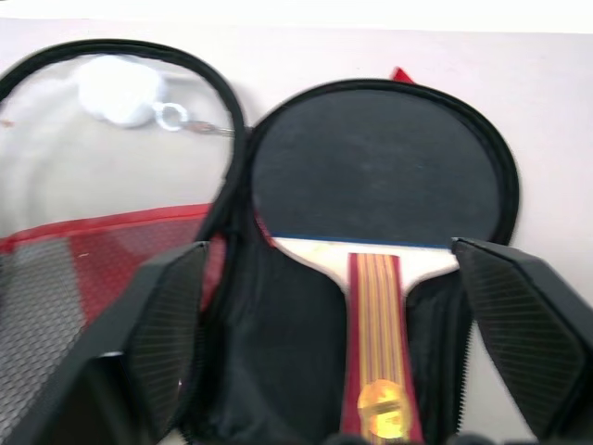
Operator: From where the camera sits, does the table tennis paddle seen at (371, 177) lie nearer than the spot at (352, 355)? Yes or no?
Robot: no
Operator: hey which is further back, the spot at (119, 146) or the spot at (165, 242)
Robot: That would be the spot at (119, 146).
Operator: Estimate the camera's range to the spot at (520, 410). In millimetres, please.
Robot: Looks like 74 millimeters.
Operator: Which of the spot at (269, 376) and the spot at (485, 324) is the camera farther from?
Robot: The farther one is the spot at (269, 376).
Operator: Let me know the depth of the spot at (142, 232). In millimetres, please.
Robot: Around 213 millimeters.
